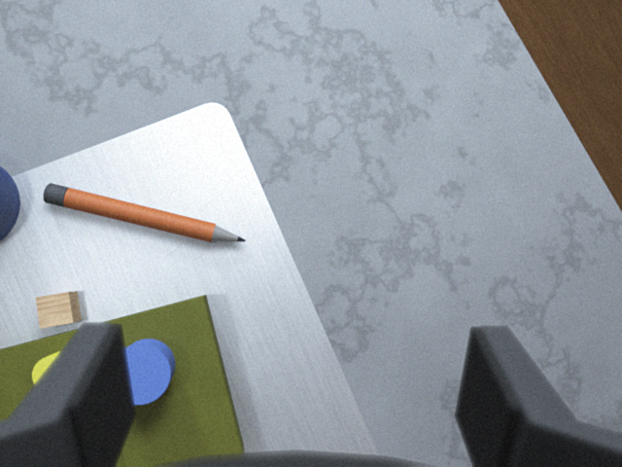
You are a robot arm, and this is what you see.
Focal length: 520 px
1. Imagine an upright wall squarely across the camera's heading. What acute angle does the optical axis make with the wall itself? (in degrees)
about 10°
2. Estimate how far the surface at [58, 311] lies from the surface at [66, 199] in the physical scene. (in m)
about 0.074 m
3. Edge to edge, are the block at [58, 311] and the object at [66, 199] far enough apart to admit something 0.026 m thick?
yes
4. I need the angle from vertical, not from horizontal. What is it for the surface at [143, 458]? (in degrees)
about 90°
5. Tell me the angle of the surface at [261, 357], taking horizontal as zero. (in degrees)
about 0°
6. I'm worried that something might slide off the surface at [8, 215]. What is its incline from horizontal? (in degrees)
about 89°
